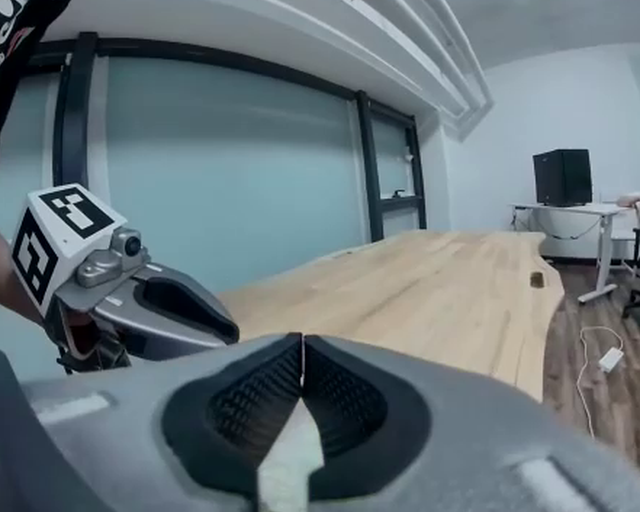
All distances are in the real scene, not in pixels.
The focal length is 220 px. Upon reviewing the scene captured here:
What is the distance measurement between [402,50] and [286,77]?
95.7 cm

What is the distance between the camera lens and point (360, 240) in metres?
1.699

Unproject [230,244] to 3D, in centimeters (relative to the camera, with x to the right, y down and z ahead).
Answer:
(-43.7, -5.1, 101.5)

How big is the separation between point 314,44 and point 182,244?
1.190 metres

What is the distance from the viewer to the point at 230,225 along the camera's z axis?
39.41 inches

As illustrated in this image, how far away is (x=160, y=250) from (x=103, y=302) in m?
0.867

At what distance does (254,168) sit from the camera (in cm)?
104.3

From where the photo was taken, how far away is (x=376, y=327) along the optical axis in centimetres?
39.0

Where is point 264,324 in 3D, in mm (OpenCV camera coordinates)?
(-110, 140, 433)

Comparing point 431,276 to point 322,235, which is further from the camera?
point 322,235

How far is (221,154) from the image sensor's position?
0.913 m

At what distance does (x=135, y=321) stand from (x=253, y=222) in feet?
3.310

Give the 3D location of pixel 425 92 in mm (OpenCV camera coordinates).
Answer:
(1082, -1564, 1710)

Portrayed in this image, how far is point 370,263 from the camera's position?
2.585 feet

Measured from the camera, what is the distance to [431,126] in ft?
6.372

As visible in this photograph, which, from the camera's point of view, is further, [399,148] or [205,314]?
[399,148]

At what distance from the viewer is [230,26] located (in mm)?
593

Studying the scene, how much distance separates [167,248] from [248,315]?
2.047 feet

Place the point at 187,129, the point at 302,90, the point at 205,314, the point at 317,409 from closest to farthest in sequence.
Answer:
the point at 317,409, the point at 205,314, the point at 187,129, the point at 302,90

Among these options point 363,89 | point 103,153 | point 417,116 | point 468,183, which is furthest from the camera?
point 468,183

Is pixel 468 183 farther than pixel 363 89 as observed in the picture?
Yes

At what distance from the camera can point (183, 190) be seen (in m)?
0.828

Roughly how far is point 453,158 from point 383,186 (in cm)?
140.4
